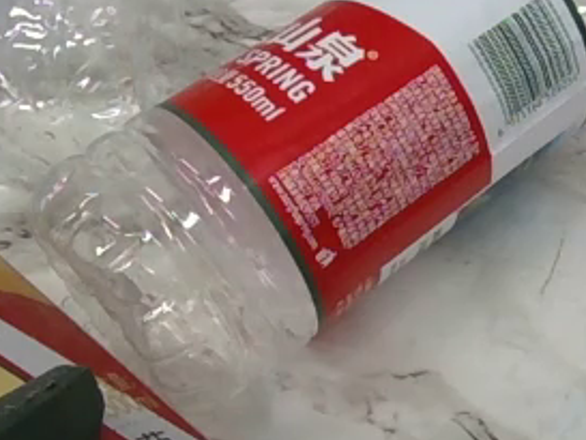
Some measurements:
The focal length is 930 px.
Order the spot at pixel (475, 282) and the spot at pixel (144, 228) by distance to the camera: which is closest? the spot at pixel (144, 228)
What depth would a depth sensor at the camera report for the spot at pixel (84, 271)? approx. 19.5 centimetres
Report the point-to-point distance between the spot at pixel (475, 282) and the spot at pixel (127, 350). approx. 9.4 centimetres
Along the viewing direction, how far away is the spot at pixel (348, 22)? approx. 20.9 centimetres
Estimate, in the real 3D scene, the distance from the spot at pixel (524, 303) to the spot at pixel (325, 31). approx. 8.5 centimetres
What is the depth value of the spot at pixel (325, 31)? approx. 20.9 centimetres
